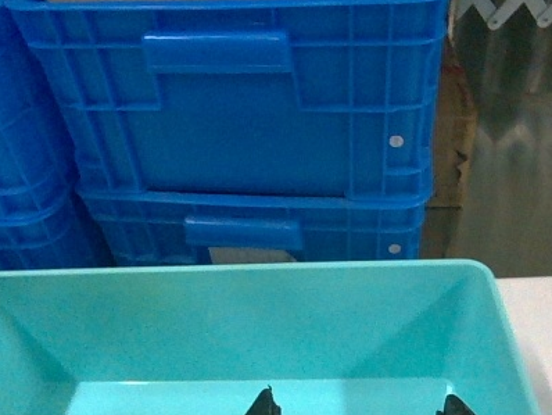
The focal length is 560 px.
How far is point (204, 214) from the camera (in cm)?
49.2
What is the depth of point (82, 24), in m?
0.393
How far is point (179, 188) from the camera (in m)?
0.486
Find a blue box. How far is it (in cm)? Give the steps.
Pixel: (294, 95)
Edge pixels: (45, 71), (437, 69)
Size in pixels = √((437 − 45)² + (71 − 69)²) = 392 px
Actual size ≈ 29.8 cm
Distance from the camera = focal length × actual size ÷ size in pixels = 560 × 29.8 ÷ 392 = 42.6 cm
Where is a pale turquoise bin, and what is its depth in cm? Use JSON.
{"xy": [147, 362], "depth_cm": 38.2}
